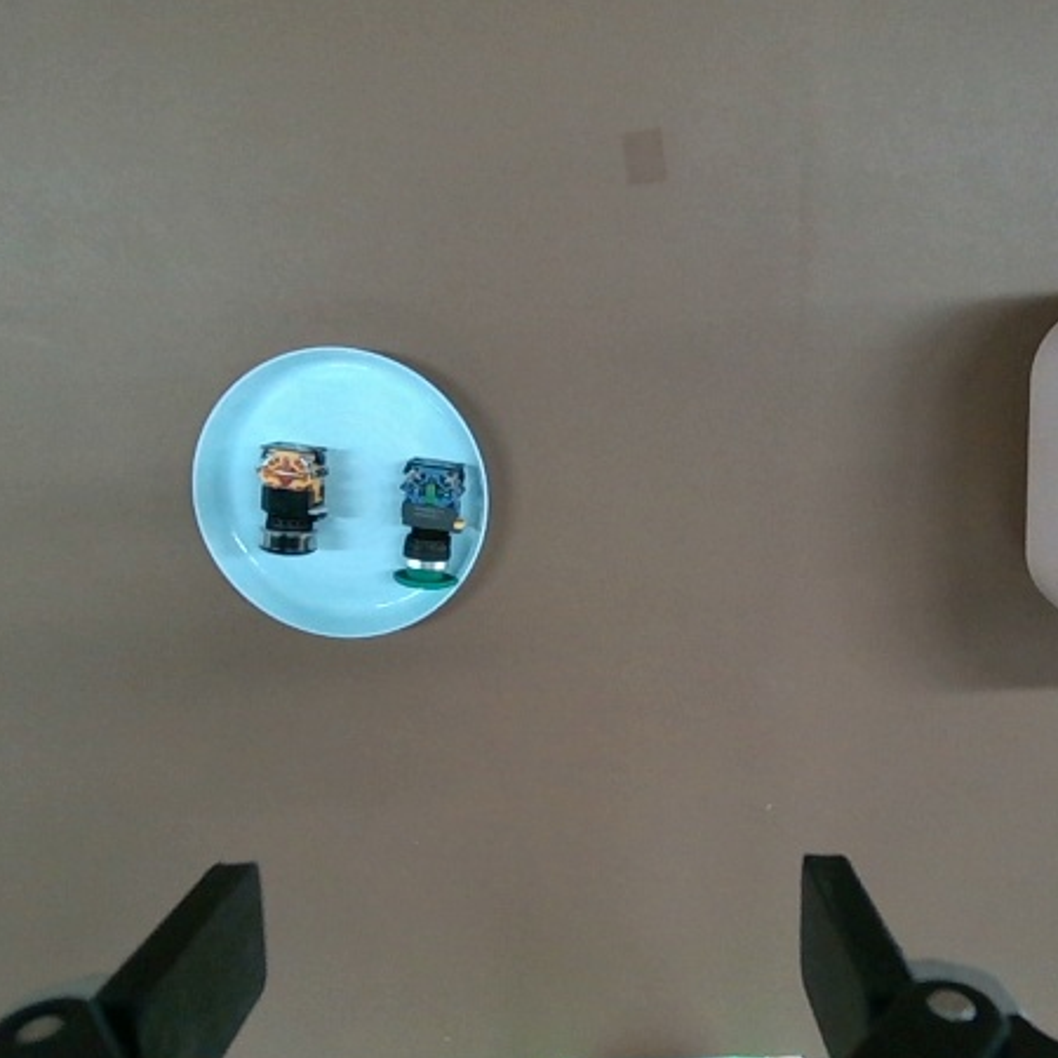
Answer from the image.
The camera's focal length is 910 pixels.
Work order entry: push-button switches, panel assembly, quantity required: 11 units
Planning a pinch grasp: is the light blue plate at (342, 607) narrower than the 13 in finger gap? Yes
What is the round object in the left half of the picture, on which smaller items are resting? A plate
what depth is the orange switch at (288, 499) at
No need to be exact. 22 in
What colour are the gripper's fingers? The gripper's fingers are black.
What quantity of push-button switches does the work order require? 11 units
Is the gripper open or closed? The gripper is open.
